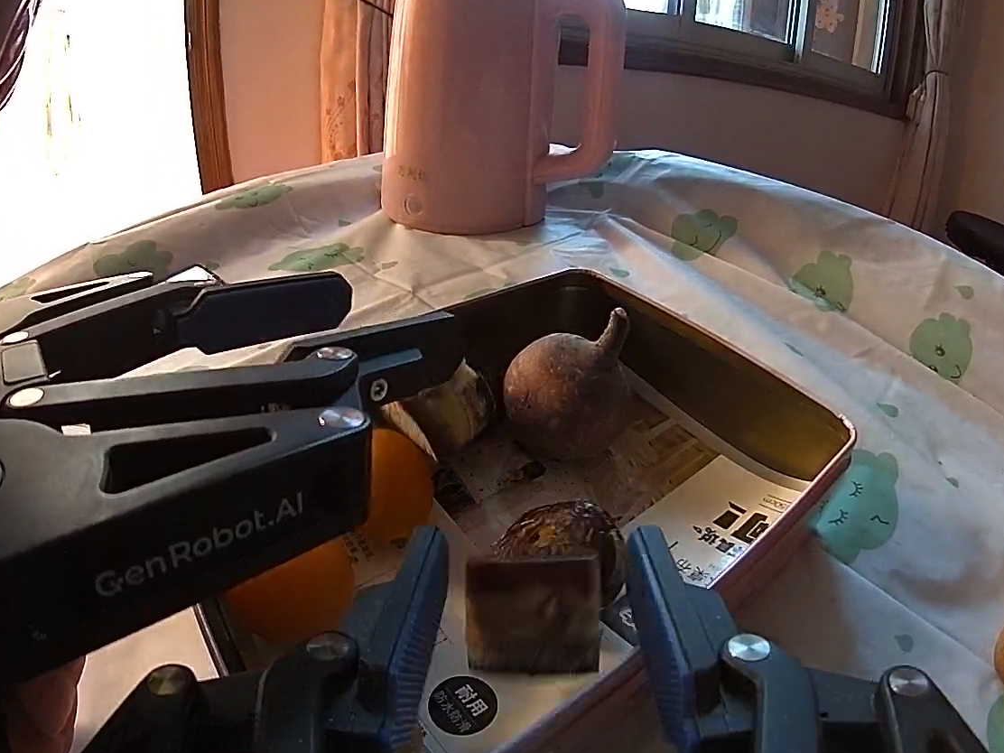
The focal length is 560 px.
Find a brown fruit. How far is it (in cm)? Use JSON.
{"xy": [563, 391], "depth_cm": 18.9}
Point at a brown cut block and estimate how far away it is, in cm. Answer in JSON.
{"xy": [553, 627], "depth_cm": 11.8}
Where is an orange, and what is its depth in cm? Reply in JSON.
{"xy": [298, 599], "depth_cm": 13.2}
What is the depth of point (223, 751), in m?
0.06
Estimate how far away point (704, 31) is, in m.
1.19
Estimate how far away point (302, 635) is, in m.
0.13
